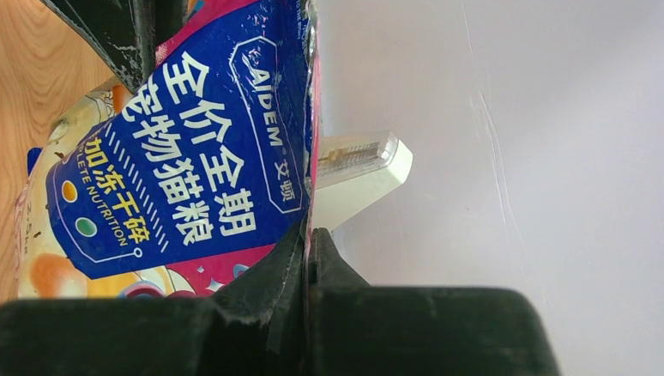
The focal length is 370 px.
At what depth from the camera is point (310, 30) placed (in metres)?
0.128

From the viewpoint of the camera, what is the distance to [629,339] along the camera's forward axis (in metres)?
0.296

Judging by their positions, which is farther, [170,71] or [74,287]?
[74,287]

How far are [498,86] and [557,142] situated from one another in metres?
0.083

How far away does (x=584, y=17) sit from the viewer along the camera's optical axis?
0.334m

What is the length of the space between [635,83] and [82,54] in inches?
19.59

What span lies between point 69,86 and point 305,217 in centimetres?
32.8

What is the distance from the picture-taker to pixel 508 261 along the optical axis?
364 mm

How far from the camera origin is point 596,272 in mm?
314

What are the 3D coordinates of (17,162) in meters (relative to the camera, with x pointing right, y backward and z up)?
(-0.264, -0.300, 0.021)

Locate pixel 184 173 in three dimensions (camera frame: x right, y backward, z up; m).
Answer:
(-0.066, -0.163, 0.006)

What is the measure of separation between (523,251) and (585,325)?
76mm

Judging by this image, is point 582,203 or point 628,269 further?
point 582,203

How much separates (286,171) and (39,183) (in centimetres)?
14.3

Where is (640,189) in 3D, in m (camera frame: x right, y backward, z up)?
(0.248, -0.298, -0.001)

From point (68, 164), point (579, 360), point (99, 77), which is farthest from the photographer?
point (99, 77)

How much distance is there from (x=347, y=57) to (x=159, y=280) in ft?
1.488

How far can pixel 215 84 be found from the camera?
5.87 inches

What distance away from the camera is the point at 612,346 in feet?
0.994

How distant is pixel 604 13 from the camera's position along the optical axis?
32.3 cm

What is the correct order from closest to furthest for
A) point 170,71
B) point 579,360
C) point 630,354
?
1. point 170,71
2. point 630,354
3. point 579,360

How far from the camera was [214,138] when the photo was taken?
0.512 ft
